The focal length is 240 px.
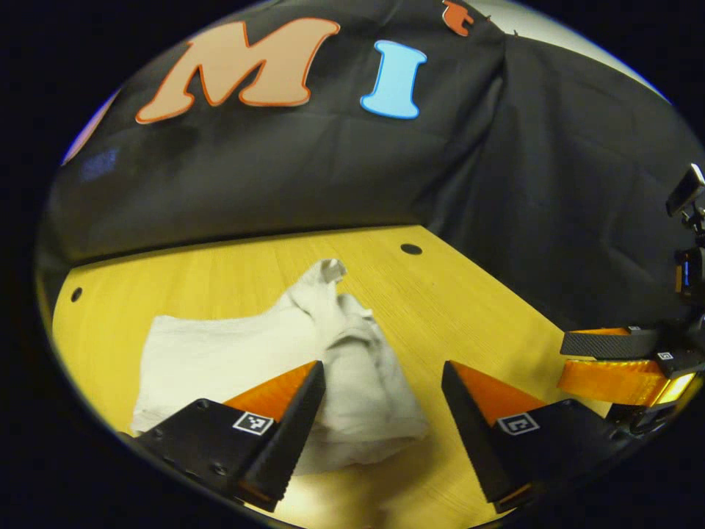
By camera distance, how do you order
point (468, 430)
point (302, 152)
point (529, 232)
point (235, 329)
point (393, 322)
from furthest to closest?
point (529, 232) > point (302, 152) > point (393, 322) > point (235, 329) > point (468, 430)

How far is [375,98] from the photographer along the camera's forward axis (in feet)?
1.288

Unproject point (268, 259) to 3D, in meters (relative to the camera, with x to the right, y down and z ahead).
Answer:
(-0.163, -0.011, 0.434)

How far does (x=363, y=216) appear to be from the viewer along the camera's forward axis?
60.4cm

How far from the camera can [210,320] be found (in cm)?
27.0

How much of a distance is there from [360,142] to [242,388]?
1.759 ft

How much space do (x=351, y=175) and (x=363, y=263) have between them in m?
0.233

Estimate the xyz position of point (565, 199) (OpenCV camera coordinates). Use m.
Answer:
(0.650, -0.243, 0.479)

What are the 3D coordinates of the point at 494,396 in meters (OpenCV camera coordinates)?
(0.069, 0.076, 0.085)

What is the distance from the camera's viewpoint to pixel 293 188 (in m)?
0.468

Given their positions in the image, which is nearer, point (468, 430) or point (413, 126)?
point (468, 430)

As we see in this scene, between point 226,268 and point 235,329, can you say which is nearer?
point 235,329

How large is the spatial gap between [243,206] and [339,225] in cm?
24.8

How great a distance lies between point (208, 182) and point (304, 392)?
44.6 centimetres

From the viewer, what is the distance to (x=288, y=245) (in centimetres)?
49.0

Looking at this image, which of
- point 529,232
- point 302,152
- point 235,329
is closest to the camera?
point 235,329

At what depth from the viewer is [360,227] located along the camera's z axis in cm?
62.9

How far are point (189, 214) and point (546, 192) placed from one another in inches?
37.52

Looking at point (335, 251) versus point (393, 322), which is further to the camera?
point (335, 251)

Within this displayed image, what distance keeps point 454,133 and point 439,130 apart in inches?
2.79

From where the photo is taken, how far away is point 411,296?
0.421 metres

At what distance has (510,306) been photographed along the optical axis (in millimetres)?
424

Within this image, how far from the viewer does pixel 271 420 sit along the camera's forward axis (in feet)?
0.239
